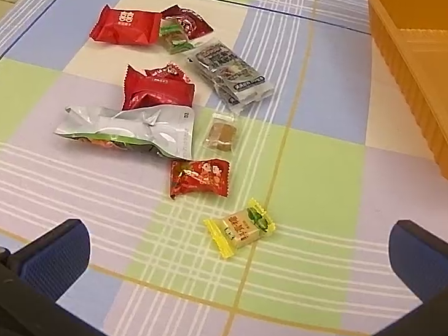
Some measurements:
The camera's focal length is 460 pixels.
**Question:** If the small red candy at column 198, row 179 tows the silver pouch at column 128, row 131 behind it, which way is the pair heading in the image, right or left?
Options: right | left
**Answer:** right

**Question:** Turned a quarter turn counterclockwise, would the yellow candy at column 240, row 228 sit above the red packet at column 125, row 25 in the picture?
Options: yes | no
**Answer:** yes

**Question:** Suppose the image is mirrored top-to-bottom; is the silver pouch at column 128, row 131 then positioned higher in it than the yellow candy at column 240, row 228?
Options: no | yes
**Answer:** no

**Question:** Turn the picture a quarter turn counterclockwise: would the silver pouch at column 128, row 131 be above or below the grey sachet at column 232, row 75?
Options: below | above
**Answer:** below

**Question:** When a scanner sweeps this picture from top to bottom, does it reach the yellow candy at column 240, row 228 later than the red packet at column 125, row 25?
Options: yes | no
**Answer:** yes

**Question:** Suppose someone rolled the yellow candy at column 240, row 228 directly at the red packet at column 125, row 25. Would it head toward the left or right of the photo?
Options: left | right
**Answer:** left

